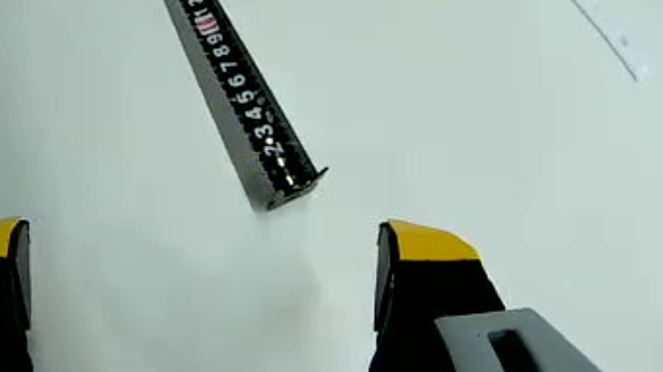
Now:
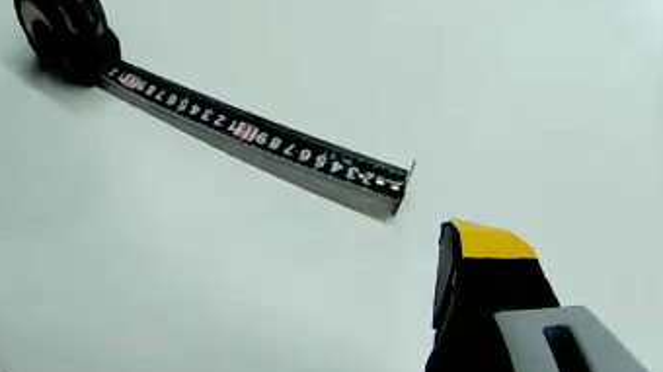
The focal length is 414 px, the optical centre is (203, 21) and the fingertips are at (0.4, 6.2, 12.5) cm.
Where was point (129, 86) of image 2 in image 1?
out of view
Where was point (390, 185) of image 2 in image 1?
[287, 174]
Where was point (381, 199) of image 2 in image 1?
[263, 181]
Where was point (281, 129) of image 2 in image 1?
[237, 42]
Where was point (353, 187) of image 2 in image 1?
[249, 148]
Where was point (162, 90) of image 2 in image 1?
out of view
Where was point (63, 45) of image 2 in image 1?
out of view
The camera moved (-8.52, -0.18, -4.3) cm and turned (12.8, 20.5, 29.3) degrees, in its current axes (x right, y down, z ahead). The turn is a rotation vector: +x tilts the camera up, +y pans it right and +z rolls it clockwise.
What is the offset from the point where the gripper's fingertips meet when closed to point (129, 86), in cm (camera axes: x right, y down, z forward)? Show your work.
Same point in image 1: out of view, so can't triangulate
Depth ≈ 29.7 cm
Right of the camera ≈ -5.4 cm
Down from the camera ≈ 4.8 cm
From the fingertips = (right, down, depth) − fingertips = (-5.4, 4.8, 29.7) − (0.4, 6.2, 12.5) = (-5.8, -1.4, 17.2) cm
If I closed now, would that point be between the fingertips? no
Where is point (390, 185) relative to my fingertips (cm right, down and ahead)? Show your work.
Same point in image 1: (287, 174)
Lens distortion: too large to triangulate
Depth ≈ 19.6 cm
Right of the camera ≈ 10.2 cm
Down from the camera ≈ 8.9 cm
From the fingertips = (right, down, depth) − fingertips = (10.2, 8.9, 19.6) − (0.4, 6.2, 12.5) = (9.8, 2.7, 7.1) cm
If I closed now, would that point be between the fingertips? no
